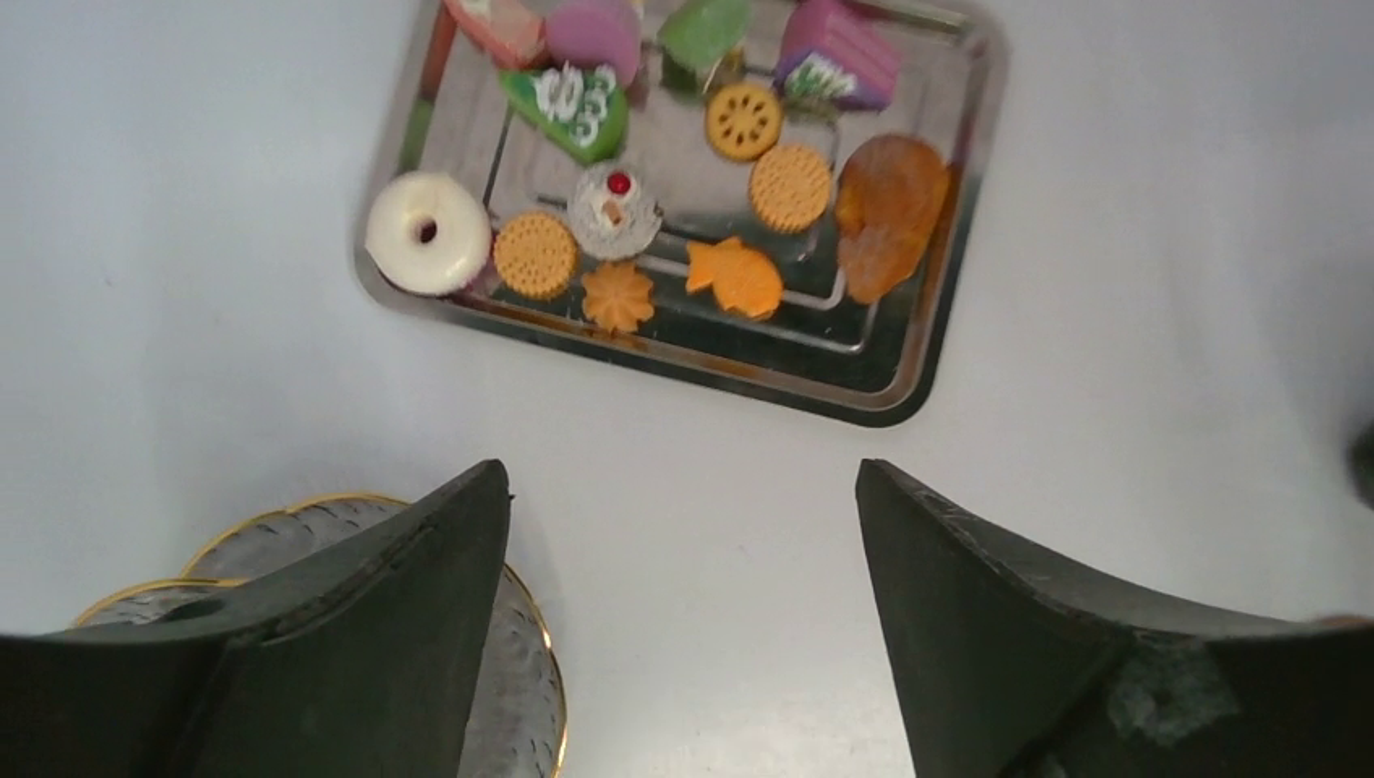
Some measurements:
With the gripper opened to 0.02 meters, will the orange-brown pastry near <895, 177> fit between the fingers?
No
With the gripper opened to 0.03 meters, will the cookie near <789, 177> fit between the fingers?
No
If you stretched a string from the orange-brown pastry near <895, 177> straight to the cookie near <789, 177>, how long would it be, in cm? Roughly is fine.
~6 centimeters
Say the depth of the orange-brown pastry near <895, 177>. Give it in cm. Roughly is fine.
~39 centimeters
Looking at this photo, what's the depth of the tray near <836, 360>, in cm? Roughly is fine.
~41 centimeters
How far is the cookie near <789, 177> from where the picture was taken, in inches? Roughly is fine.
~16 inches
